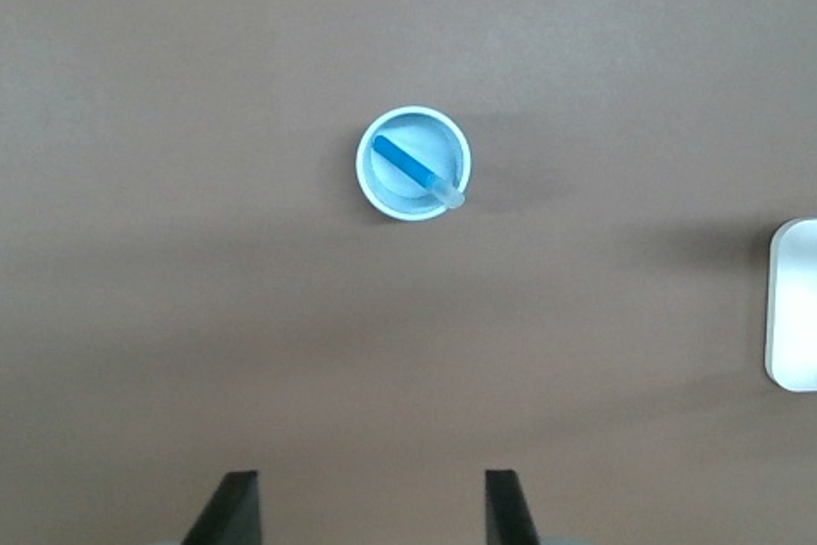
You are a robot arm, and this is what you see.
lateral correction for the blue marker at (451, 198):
right
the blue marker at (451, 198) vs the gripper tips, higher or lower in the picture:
higher
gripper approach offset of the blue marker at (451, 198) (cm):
36.9
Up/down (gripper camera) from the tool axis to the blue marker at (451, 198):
up
